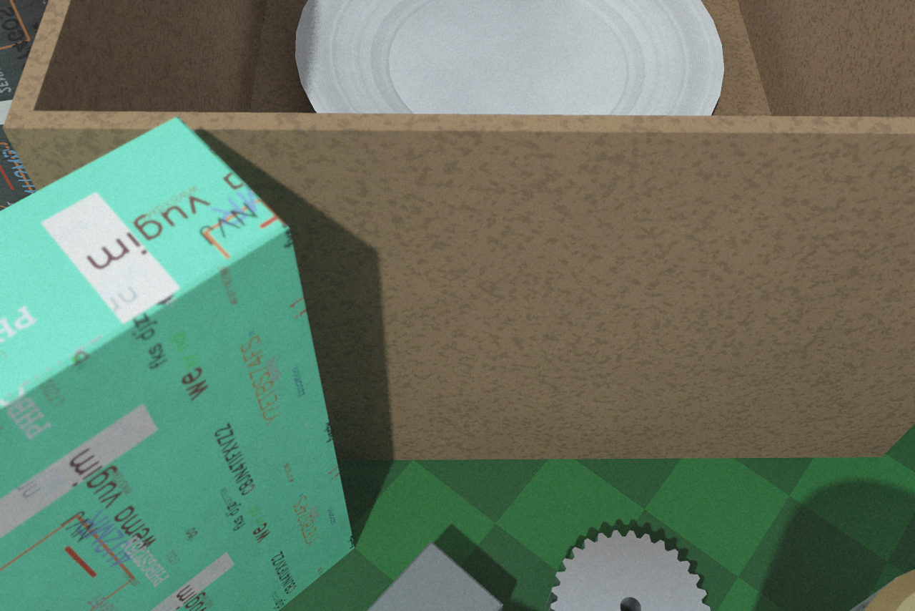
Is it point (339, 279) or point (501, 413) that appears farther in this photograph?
point (501, 413)

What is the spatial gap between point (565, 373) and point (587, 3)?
0.261 metres

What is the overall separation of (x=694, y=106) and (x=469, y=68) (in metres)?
0.110

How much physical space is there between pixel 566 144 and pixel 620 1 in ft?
0.984

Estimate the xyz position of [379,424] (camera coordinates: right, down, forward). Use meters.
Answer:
(-0.027, 0.041, 0.309)

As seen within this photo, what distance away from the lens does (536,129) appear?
0.194 metres

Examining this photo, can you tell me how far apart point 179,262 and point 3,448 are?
1.66 inches

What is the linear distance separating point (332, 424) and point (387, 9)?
0.796 ft

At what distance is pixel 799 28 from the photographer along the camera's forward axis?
1.318ft

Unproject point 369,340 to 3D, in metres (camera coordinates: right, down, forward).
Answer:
(-0.026, 0.010, 0.263)

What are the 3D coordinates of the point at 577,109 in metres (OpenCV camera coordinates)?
(0.057, -0.093, 0.428)

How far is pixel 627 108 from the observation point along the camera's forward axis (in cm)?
42.6

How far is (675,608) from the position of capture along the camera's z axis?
0.940ft

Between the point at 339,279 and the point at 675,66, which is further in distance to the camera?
the point at 675,66

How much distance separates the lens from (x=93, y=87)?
0.227m

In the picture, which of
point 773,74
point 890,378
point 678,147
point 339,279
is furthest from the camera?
point 773,74

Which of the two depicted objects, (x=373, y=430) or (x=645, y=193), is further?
(x=373, y=430)

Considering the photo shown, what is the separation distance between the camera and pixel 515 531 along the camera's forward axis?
319 mm

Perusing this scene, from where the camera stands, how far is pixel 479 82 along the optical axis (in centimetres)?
43.6

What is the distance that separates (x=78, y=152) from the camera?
196 millimetres

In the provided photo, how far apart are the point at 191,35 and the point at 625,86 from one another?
210 millimetres

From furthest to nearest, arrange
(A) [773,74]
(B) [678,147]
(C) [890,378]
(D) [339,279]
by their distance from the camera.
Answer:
(A) [773,74]
(C) [890,378]
(D) [339,279]
(B) [678,147]

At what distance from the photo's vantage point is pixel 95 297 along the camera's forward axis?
15.5cm
